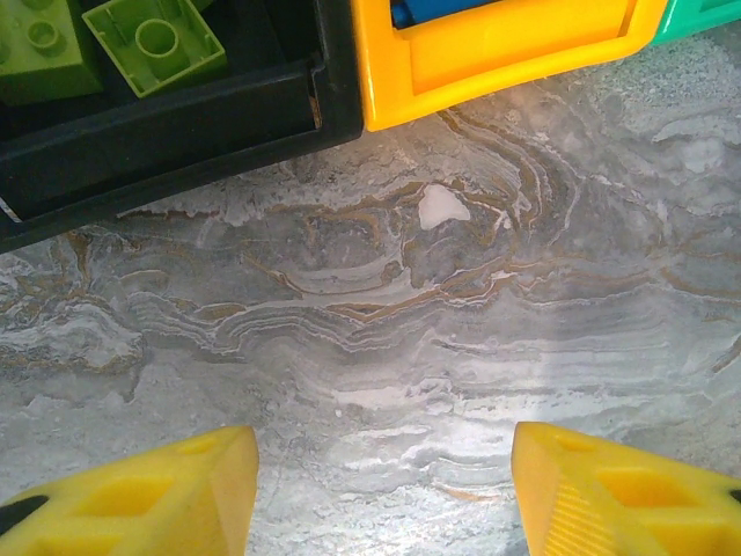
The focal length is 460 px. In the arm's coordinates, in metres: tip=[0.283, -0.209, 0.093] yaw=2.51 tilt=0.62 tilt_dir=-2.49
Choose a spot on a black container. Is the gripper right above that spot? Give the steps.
Black container: pixel (175, 129)
Spot straight below the gripper: (340, 403)
Gap right in the picture ≈ -0.054 m
Gap up in the picture ≈ 0.082 m
Picture right, in the arm's axes = (cos(yaw), sin(yaw)) = (cos(2.51), sin(2.51)) = (-0.807, 0.590)
Picture up, in the arm's axes = (-sin(yaw), cos(yaw)) = (-0.590, -0.807)
Move = gap right · picture right + gap up · picture up = -0.054 · (-0.807, 0.590) + 0.082 · (-0.590, -0.807) = (-0.005, -0.098) m
Target = tip + move = (0.283, -0.209) + (-0.005, -0.098) = (0.278, -0.307) m
Distance to move = √((-0.005)² + (-0.098)²) = 0.098 m
Lined up (within 0.02 m)? 0.098 ≥ 0.02, so no
